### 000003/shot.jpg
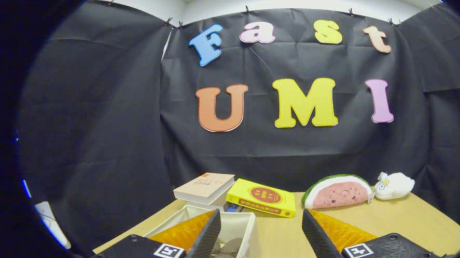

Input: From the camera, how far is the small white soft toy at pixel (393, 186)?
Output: The small white soft toy at pixel (393, 186) lies at roughly 38.7 centimeters from the camera.
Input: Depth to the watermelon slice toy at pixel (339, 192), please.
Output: The watermelon slice toy at pixel (339, 192) is at a depth of 48.6 centimeters.
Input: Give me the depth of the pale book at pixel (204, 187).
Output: In this image, the depth of the pale book at pixel (204, 187) is roughly 66.2 centimeters.
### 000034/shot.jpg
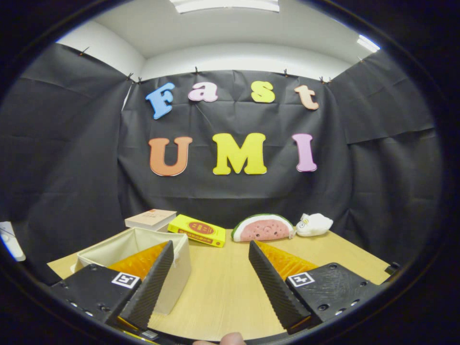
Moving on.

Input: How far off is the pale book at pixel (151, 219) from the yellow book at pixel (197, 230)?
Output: The real-world distance between the yellow book at pixel (197, 230) and the pale book at pixel (151, 219) is approximately 25.2 centimeters.
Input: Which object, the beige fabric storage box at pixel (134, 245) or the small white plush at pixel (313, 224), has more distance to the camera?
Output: Comparing the small white plush at pixel (313, 224) and the beige fabric storage box at pixel (134, 245), the more distant object is the small white plush.
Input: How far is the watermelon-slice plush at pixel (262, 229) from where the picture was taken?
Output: Measured from the camera, the watermelon-slice plush at pixel (262, 229) is 66.1 centimeters away.
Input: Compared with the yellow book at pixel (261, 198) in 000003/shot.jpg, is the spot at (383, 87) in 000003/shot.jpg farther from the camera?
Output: Yes.
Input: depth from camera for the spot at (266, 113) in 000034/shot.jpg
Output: The spot at (266, 113) in 000034/shot.jpg sits 103.2 centimeters from the camera.
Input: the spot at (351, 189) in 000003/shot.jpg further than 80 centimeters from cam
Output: No.
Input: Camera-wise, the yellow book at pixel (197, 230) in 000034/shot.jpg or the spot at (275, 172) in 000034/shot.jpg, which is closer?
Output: In the comparison between the yellow book at pixel (197, 230) in 000034/shot.jpg and the spot at (275, 172) in 000034/shot.jpg, the closer to the camera is the yellow book at pixel (197, 230) in 000034/shot.jpg.
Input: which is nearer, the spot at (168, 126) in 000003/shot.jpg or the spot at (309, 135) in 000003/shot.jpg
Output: Measured from the camera, the closer of the spot at (168, 126) in 000003/shot.jpg and the spot at (309, 135) in 000003/shot.jpg is the spot at (309, 135) in 000003/shot.jpg.
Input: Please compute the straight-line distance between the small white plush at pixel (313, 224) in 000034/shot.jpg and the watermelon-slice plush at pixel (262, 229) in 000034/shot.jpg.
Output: As the crow flies, the small white plush at pixel (313, 224) in 000034/shot.jpg to the watermelon-slice plush at pixel (262, 229) in 000034/shot.jpg is 26.7 centimeters.
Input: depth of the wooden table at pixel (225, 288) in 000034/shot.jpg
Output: The wooden table at pixel (225, 288) in 000034/shot.jpg is at a depth of 30.1 centimeters.
